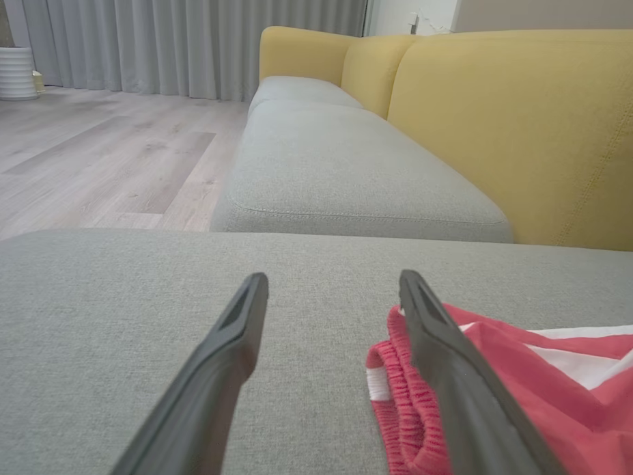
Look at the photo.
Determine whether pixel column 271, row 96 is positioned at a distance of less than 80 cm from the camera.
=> no
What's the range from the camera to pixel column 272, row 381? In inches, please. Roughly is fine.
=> 8 in
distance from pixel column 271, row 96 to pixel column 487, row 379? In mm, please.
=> 1689 mm
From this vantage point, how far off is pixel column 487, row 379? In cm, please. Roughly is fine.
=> 6 cm
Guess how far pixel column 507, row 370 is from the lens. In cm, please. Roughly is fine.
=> 18 cm
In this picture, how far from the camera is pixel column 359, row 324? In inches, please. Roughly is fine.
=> 10 in
